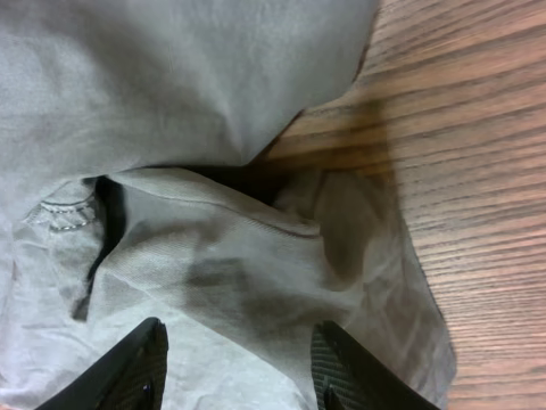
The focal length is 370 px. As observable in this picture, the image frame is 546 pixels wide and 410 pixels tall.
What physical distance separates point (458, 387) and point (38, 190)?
0.791 ft

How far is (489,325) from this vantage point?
0.639 ft

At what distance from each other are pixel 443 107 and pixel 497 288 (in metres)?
0.093

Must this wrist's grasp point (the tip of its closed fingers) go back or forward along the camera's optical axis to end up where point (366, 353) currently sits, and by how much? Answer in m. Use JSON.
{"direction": "back", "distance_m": 0.021}

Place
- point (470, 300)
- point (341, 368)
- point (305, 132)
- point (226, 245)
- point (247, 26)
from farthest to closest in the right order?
1. point (470, 300)
2. point (305, 132)
3. point (247, 26)
4. point (226, 245)
5. point (341, 368)

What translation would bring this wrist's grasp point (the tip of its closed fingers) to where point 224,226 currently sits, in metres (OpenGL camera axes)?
(-0.006, 0.028, -0.025)

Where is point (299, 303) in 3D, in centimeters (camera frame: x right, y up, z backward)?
(0.8, -3.2, -12.0)

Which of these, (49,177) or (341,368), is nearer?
(341,368)

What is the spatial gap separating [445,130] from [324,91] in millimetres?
51

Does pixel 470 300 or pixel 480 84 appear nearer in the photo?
pixel 480 84

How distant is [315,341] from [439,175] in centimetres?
10.5

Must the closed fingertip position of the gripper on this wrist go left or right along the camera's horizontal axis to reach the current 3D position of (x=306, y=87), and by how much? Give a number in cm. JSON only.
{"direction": "right", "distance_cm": 2.3}

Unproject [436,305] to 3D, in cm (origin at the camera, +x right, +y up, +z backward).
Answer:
(8.2, -5.1, -19.5)

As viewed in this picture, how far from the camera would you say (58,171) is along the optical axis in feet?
0.458

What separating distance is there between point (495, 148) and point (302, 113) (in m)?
0.079

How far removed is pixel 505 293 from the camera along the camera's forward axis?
0.184m

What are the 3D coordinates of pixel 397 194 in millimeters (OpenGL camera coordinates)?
(56, 5, -172)

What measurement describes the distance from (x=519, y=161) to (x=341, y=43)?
85 millimetres

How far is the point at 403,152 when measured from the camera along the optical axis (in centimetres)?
16.3

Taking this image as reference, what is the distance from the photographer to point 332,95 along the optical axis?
0.157 meters

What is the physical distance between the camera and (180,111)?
0.149 m

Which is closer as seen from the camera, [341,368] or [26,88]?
[341,368]

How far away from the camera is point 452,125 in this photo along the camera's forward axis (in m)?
0.154

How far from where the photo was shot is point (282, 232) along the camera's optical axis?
0.116 meters

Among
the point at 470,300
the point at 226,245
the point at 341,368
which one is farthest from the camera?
the point at 470,300

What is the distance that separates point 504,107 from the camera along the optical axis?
0.148 m

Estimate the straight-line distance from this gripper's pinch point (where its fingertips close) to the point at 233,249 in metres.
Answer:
0.032
